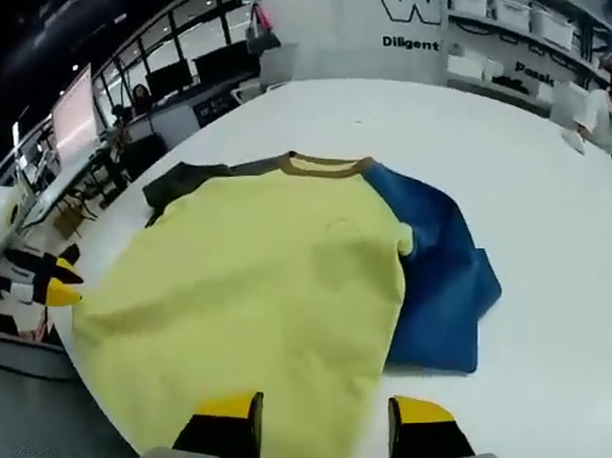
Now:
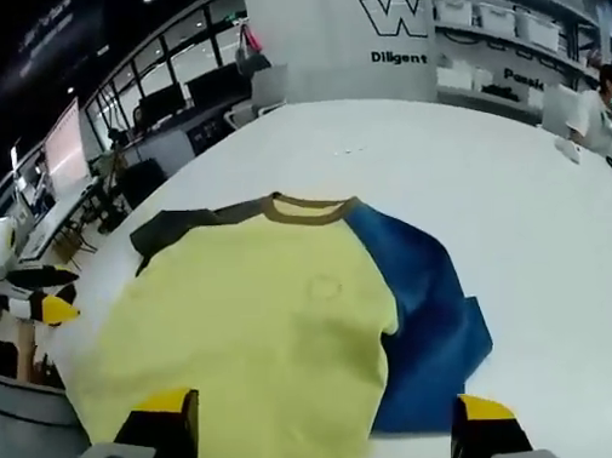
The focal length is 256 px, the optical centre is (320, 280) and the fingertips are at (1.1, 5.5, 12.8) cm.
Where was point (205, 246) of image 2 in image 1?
[222, 195]
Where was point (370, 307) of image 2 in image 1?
[387, 243]
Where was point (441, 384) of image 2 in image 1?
[451, 319]
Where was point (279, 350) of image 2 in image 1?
[294, 283]
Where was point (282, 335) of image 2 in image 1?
[299, 268]
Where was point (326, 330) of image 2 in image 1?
[343, 263]
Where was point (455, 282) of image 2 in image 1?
[465, 233]
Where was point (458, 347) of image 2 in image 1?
[470, 285]
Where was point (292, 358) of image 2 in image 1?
[307, 290]
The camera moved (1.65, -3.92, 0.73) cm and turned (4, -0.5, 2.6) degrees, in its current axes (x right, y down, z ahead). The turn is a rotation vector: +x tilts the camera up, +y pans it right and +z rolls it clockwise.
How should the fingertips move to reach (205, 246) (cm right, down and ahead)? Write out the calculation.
Same point in image 1: (222, 195)
Lens distortion: too large to triangulate
Depth: about 30.8 cm
Right of the camera: about -15.0 cm
Down from the camera: about -4.4 cm
From the fingertips = (right, down, depth) - fingertips = (-15.0, -4.4, 30.8) - (1.1, 5.5, 12.8) = (-16.1, -9.9, 18.0) cm
Is that point where the fingertips would close? no
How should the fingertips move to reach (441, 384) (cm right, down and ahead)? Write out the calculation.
Same point in image 1: (451, 319)
Lens distortion: too large to triangulate
Depth: about 15.3 cm
Right of the camera: about 8.4 cm
Down from the camera: about 7.3 cm
From the fingertips = (right, down, depth) - fingertips = (8.4, 7.3, 15.3) - (1.1, 5.5, 12.8) = (7.3, 1.8, 2.5) cm
Is that point where the fingertips would close? no
